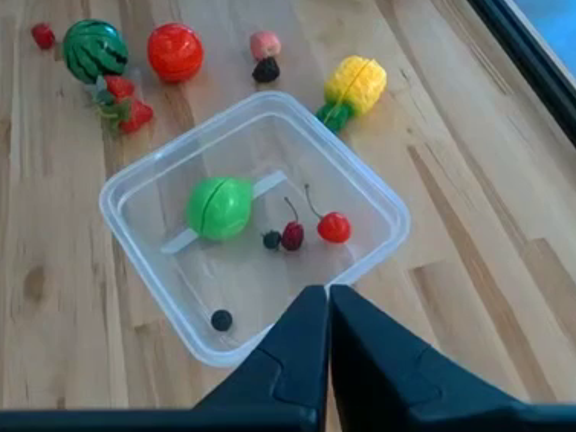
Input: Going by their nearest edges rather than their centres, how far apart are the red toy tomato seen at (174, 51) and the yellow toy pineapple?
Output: 5.0 inches
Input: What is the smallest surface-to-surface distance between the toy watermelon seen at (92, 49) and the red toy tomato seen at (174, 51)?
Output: 0.8 inches
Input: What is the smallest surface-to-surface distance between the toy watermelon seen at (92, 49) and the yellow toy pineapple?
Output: 7.6 inches
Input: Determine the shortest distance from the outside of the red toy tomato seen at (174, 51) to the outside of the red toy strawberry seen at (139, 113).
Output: 1.5 inches
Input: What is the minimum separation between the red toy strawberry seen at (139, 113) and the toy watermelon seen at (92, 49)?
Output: 1.5 inches
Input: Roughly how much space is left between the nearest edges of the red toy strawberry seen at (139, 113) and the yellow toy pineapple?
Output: 6.1 inches
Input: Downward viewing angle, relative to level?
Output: 59 deg
